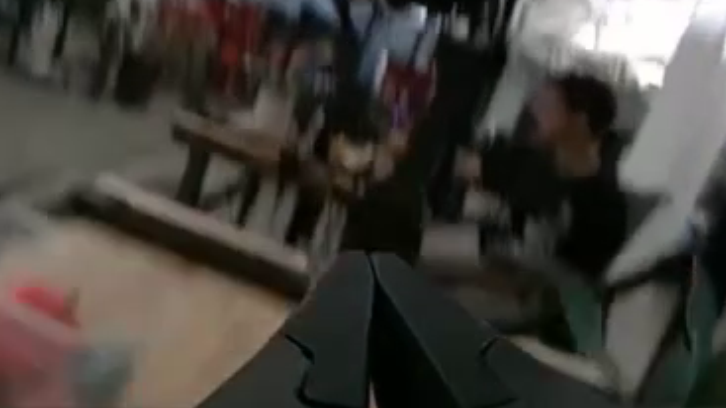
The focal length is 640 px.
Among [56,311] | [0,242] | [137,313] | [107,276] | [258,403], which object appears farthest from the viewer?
[107,276]

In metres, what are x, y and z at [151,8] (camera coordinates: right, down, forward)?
(-1.523, -1.400, 4.443)

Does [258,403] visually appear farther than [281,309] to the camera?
No

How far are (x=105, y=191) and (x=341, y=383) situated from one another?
0.852 m

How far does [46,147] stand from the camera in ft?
12.329

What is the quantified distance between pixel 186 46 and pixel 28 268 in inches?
167.87

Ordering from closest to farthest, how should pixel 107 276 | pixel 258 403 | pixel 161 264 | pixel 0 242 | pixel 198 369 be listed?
pixel 258 403, pixel 0 242, pixel 198 369, pixel 107 276, pixel 161 264

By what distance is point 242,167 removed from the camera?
6.587ft

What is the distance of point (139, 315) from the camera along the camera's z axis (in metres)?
0.583

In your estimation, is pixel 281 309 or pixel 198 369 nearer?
pixel 198 369

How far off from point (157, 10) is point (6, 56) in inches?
48.55

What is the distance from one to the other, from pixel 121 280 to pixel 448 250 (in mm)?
358

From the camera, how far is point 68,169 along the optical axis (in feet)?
11.631

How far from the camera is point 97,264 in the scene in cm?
65.1

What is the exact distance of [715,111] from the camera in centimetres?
369.2

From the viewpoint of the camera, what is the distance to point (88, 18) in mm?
4445

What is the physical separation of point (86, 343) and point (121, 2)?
4.617 metres

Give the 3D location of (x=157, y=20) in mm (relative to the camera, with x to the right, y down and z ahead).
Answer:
(-1486, -1319, 4466)

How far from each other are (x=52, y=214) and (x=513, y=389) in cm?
76.1

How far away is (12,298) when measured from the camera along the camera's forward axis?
0.377 meters

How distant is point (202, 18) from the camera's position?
14.620 feet

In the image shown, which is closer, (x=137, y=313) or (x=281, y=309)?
(x=137, y=313)

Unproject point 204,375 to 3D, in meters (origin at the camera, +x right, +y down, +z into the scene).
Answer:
(-0.132, 0.142, 0.531)
